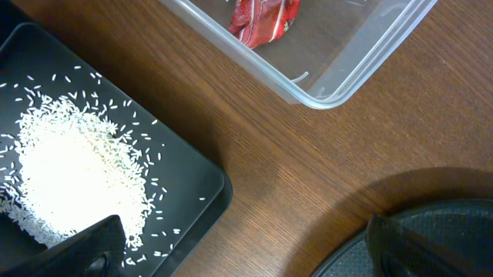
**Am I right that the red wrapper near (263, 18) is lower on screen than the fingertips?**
no

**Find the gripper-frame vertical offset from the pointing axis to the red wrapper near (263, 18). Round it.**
0.07 metres up

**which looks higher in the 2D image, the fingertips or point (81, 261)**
the fingertips

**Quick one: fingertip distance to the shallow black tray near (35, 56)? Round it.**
0.27 metres

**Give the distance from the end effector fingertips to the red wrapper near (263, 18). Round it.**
0.18 metres

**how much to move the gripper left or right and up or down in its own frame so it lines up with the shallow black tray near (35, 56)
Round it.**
0.20 metres left; 0.04 metres up

